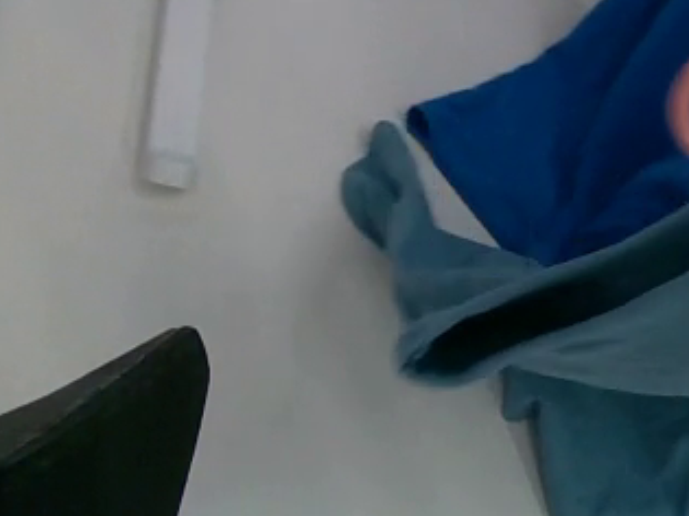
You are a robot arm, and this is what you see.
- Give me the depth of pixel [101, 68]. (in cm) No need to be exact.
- ~56 cm
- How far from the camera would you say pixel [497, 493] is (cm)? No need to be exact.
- ~53 cm
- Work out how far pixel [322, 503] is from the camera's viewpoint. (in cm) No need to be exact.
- ~49 cm
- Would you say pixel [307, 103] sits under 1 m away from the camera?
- yes
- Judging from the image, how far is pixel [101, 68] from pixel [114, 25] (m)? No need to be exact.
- ~0.04 m
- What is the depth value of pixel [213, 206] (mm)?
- ~543 mm
